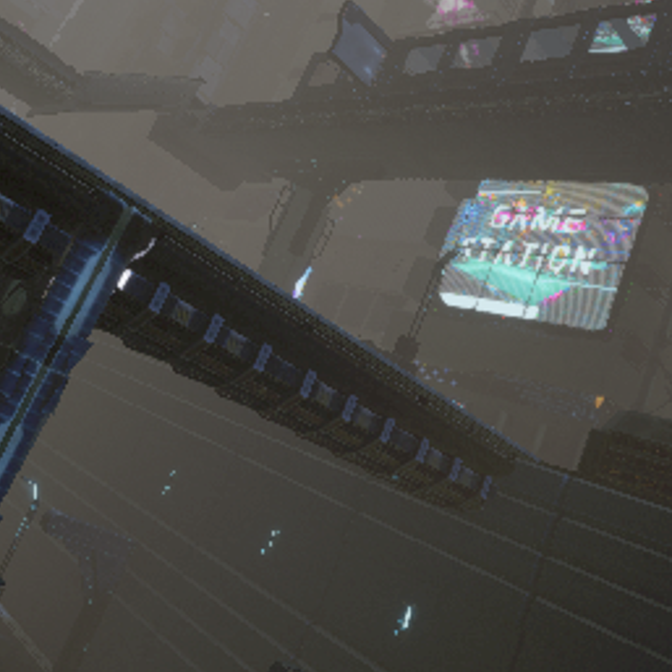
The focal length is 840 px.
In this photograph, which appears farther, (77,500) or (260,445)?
(77,500)

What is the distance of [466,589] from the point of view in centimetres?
2198

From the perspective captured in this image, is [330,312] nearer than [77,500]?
No

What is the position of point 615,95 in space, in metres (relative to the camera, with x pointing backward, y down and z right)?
(-25.80, -7.66, 8.69)

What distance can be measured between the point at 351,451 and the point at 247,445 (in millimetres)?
10422

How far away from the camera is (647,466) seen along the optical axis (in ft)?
68.4

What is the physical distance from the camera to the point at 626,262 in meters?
34.9

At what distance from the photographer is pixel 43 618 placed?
33.2 m

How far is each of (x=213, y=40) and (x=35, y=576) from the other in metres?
54.8

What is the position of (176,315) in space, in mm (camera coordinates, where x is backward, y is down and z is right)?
(-15215, -479, -2941)

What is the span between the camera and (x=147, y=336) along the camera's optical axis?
1548 centimetres

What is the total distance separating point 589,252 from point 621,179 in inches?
259

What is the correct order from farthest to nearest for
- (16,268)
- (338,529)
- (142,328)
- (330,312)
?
(330,312) → (338,529) → (142,328) → (16,268)

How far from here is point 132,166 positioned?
2931 inches

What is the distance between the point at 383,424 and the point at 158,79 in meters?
28.4

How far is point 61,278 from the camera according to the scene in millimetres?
13650

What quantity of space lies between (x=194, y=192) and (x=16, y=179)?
62.3 meters

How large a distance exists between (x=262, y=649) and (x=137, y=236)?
1523cm

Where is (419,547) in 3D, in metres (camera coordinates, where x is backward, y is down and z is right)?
(-23.30, 5.25, 2.08)

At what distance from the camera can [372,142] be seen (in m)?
35.6

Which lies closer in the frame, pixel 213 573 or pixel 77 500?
pixel 213 573

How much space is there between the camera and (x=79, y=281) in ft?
45.3

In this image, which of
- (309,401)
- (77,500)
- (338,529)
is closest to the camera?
(309,401)
